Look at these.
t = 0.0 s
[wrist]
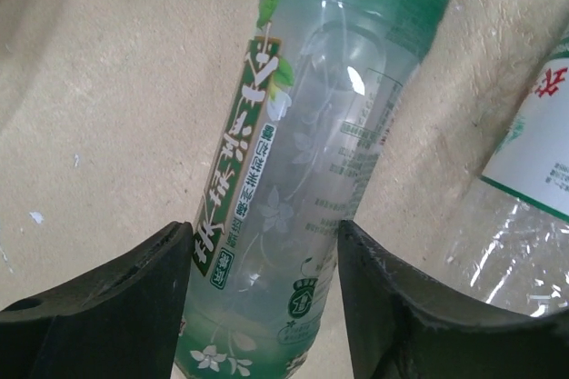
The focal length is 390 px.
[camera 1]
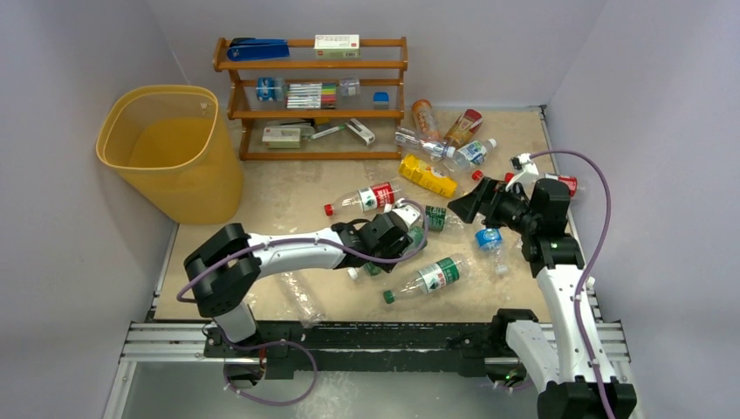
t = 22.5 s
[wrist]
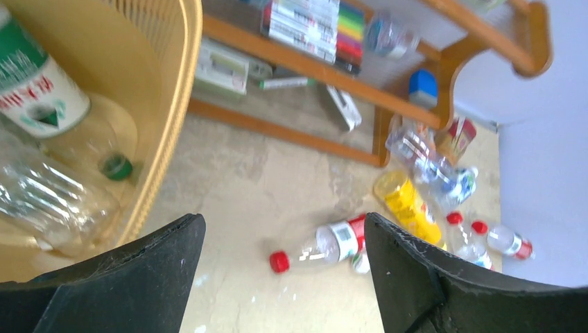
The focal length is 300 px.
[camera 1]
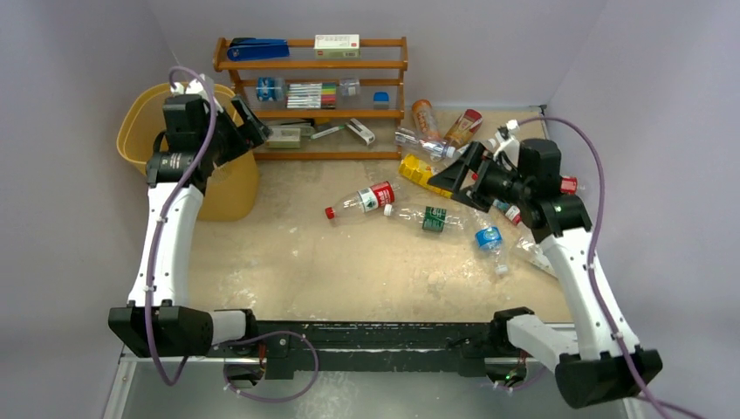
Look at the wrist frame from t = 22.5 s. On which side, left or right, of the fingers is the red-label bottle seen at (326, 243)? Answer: right
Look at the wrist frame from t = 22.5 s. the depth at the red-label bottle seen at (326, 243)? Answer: approx. 48.5 cm
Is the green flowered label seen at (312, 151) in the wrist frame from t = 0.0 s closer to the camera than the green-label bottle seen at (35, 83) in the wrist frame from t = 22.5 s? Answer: yes
